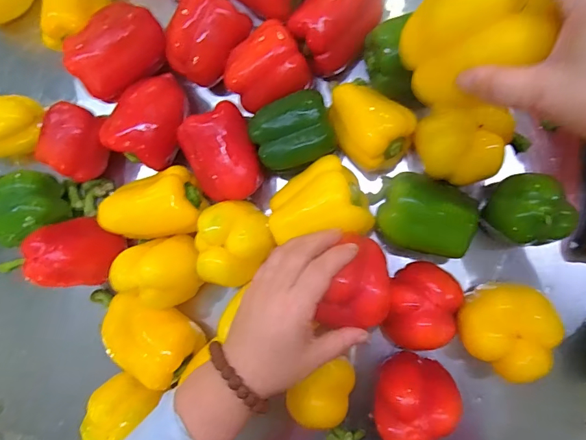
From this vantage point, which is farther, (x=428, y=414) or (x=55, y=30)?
(x=55, y=30)

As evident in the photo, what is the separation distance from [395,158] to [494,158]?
0.314ft

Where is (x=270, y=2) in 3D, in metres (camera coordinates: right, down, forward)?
(-0.022, -0.226, 0.433)

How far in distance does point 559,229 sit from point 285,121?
26.8 centimetres

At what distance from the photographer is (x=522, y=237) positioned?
355 mm

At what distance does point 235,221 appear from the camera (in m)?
0.408

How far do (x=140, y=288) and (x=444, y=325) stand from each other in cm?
29.5

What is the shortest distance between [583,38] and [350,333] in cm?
25.5

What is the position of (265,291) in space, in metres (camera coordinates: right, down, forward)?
(-0.021, 0.058, 0.336)

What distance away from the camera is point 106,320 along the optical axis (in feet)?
1.563

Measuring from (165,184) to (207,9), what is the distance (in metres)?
0.181

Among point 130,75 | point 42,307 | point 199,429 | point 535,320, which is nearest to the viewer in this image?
point 199,429

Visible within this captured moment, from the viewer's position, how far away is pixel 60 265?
432 mm

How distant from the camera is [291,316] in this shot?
0.316m

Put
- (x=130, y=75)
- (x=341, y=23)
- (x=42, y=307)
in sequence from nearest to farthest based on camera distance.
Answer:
(x=341, y=23)
(x=130, y=75)
(x=42, y=307)

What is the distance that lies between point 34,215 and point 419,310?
0.414 metres

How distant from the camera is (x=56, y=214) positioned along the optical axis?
48.9 centimetres

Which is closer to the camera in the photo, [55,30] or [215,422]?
[215,422]

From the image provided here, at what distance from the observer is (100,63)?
0.435m

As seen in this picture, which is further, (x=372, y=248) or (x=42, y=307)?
(x=42, y=307)

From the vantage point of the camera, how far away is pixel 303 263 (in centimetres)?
33.1

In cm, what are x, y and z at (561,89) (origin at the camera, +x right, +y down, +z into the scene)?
(14.3, -6.9, 21.0)

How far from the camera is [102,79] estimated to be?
0.447 metres
